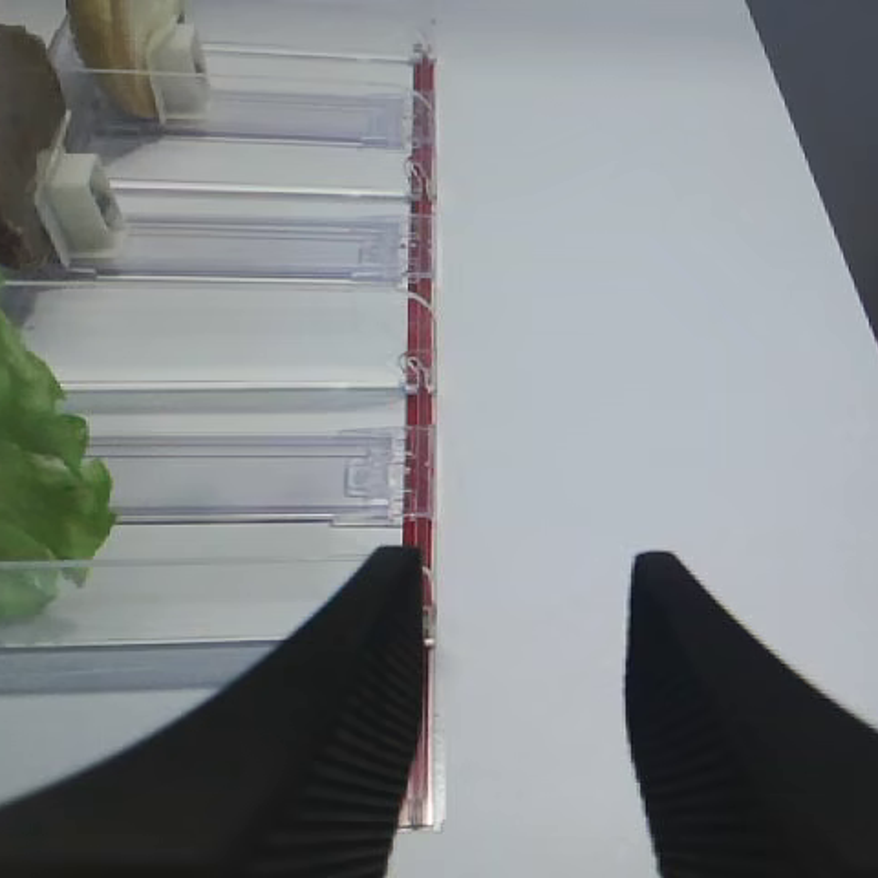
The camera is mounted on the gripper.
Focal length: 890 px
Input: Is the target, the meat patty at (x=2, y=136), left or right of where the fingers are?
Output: left
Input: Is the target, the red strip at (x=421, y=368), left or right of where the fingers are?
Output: left
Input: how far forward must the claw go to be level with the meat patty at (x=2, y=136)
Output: around 222 mm
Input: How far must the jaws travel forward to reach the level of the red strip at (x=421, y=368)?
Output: around 240 mm
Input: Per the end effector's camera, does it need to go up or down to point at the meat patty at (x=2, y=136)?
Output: up
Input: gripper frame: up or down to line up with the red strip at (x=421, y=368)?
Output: down
